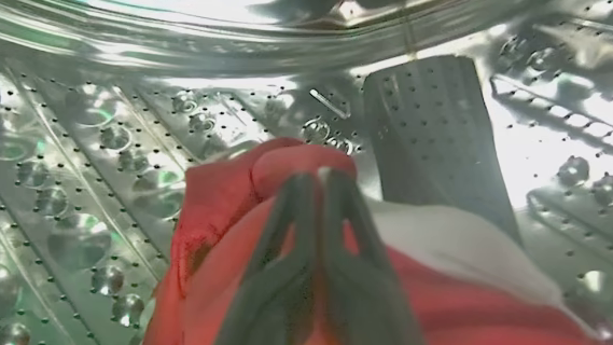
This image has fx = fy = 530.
- Point 408,74 — depth, in inches? Number only.
= 12.0
- How far is point 404,29 from point 408,74, in inches? Number only.
= 1.6
- What's the z-distance of point 406,44 from the camera, in inches? Number only.
= 12.9
- How far is point 406,44 to point 255,24, in inches? Number only.
= 3.7
- How far into the scene is point 255,24, counting from the camera, in inches? Number only.
= 12.9
- Estimate how far from the lens point 404,29 is. Measure in inches. Number only.
= 13.0
